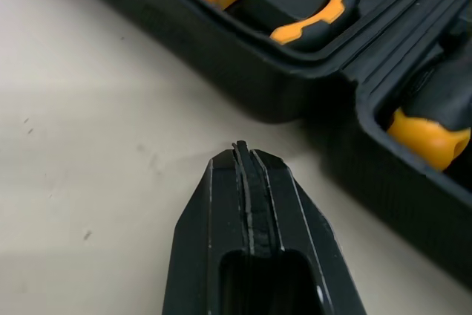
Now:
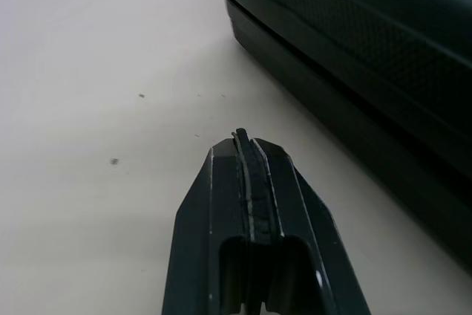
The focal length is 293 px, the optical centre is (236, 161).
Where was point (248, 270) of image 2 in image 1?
on the gripper
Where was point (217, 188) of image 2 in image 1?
on the gripper
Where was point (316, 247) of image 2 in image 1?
on the gripper
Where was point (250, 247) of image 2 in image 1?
on the gripper
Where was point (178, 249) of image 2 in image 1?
on the gripper
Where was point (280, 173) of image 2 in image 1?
on the gripper
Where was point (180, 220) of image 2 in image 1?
on the gripper
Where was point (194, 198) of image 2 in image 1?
on the gripper
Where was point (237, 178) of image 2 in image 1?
on the gripper
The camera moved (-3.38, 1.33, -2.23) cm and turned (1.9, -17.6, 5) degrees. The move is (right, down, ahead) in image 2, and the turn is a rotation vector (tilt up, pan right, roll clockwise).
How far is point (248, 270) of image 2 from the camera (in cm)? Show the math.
In image 1: it moves with the camera, so can't triangulate
Depth by eye ≈ 6.0 cm
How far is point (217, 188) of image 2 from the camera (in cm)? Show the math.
In image 1: it moves with the camera, so can't triangulate
Depth by eye ≈ 6.3 cm
